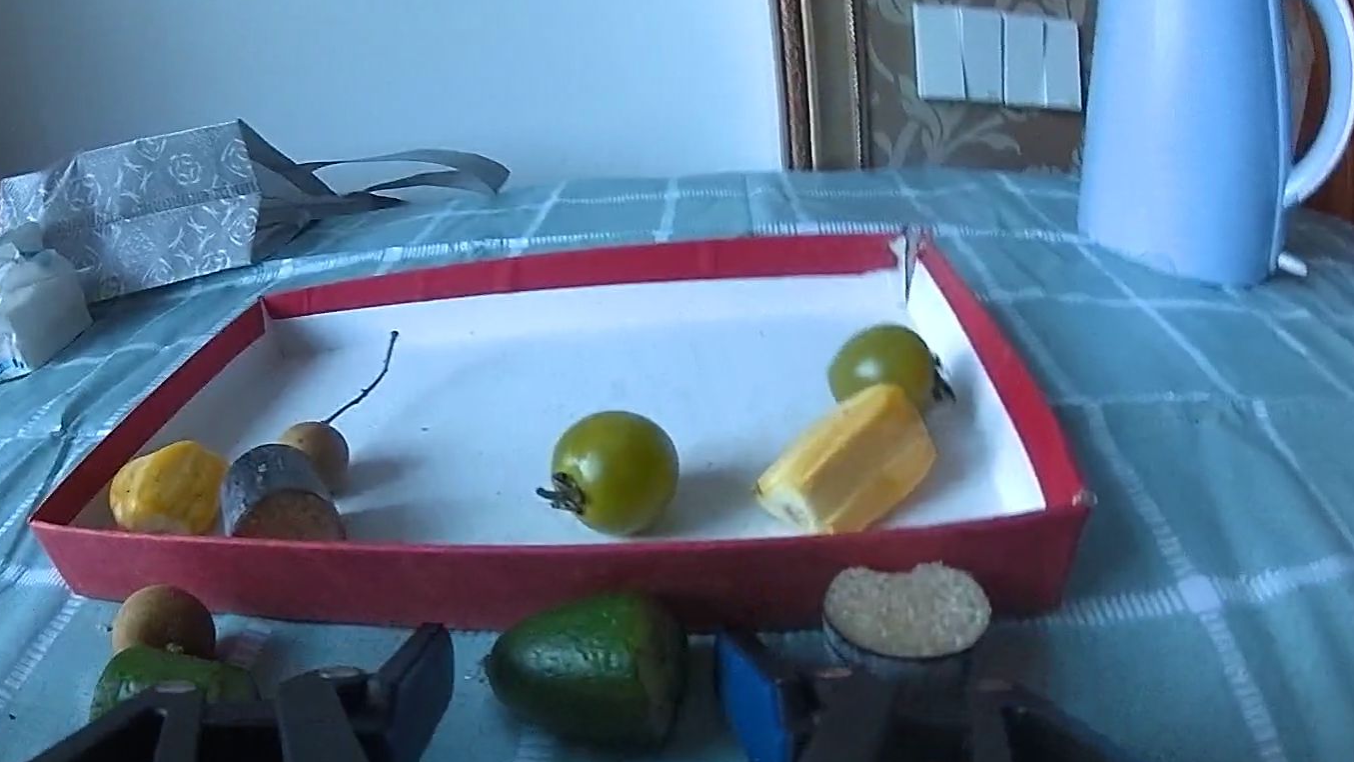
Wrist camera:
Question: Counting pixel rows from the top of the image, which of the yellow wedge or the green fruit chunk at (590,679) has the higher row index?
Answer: the green fruit chunk

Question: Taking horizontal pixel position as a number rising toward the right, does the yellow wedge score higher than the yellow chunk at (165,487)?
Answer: yes

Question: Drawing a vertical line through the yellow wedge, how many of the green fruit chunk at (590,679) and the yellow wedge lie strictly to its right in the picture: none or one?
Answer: none

